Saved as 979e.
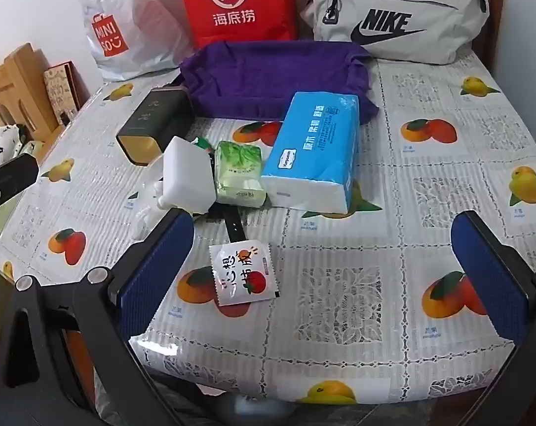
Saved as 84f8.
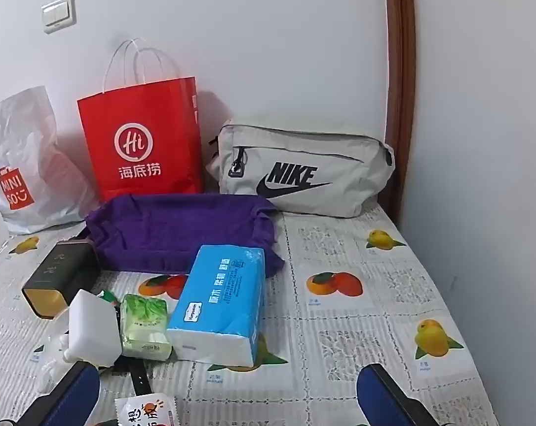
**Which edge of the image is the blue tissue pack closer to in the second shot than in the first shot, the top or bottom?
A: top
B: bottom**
B

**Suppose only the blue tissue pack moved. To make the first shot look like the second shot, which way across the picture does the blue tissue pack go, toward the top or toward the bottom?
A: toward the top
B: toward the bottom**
B

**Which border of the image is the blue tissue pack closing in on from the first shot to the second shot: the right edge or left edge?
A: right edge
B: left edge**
B

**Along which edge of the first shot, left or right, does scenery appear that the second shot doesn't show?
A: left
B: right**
A

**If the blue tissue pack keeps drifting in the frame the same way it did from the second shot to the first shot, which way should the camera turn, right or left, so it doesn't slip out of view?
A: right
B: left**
A

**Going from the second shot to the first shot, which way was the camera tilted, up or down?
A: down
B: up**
A

